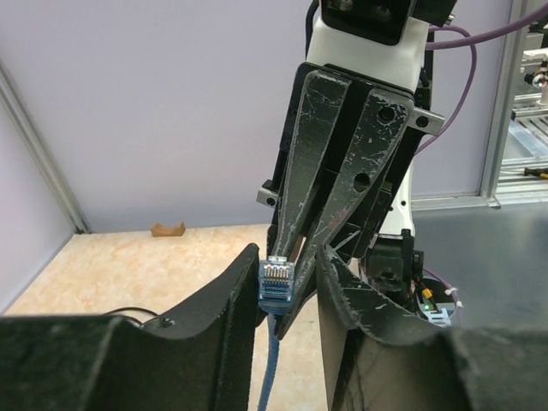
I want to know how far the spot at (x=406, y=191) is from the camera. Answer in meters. about 0.525 m
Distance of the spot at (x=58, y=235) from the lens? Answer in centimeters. about 94.8 cm
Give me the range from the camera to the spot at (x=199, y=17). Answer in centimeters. about 69.1 cm
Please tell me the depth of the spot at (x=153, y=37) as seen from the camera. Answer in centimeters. about 72.2 cm
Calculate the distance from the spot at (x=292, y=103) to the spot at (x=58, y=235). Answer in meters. about 0.949 m
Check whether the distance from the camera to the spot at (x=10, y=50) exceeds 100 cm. no
